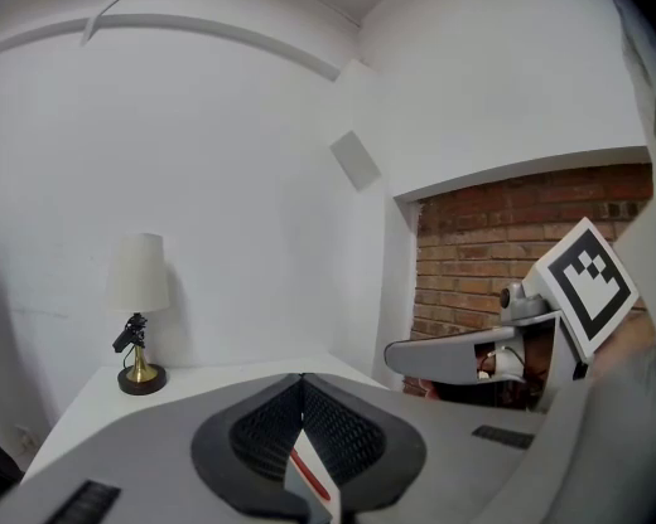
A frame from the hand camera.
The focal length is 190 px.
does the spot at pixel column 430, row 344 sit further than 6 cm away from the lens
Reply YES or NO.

YES

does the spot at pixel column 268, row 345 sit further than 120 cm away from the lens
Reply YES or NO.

NO

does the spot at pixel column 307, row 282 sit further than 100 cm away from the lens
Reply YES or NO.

NO

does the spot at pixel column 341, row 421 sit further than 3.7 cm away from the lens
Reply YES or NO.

YES

